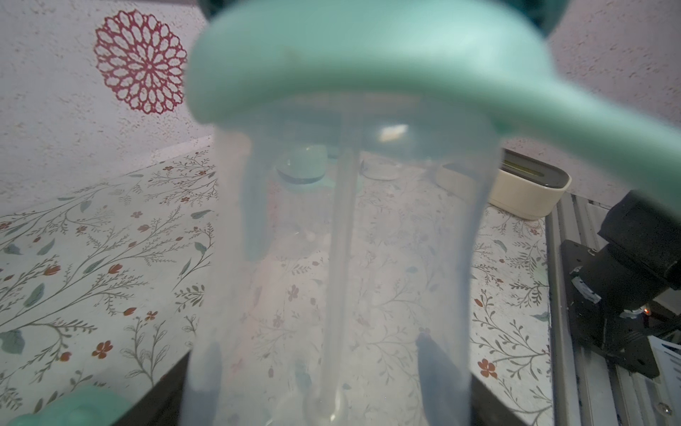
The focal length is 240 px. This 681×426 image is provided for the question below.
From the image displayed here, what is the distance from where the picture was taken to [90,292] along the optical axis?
0.288 metres

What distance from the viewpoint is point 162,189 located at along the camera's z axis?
0.449m

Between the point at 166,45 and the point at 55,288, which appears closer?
the point at 55,288

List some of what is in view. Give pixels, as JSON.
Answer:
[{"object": "clear bottle", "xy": [339, 258]}]

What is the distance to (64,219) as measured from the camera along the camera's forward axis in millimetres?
375

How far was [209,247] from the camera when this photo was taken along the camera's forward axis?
0.353 metres

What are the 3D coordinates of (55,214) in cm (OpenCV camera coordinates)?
(-43.3, 0.6, 38.3)

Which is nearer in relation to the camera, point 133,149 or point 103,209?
point 103,209

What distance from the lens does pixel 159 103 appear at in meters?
0.512

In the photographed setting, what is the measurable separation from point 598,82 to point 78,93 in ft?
3.103

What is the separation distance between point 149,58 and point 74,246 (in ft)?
1.160

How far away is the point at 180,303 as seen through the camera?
11.28 inches

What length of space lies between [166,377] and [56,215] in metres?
0.492

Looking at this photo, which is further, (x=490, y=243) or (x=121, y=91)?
(x=121, y=91)

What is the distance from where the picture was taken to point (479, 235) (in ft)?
1.335

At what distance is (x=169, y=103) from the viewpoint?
52.6 cm

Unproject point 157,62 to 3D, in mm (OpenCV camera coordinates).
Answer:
(-336, -280, 481)

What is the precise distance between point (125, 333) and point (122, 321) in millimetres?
16
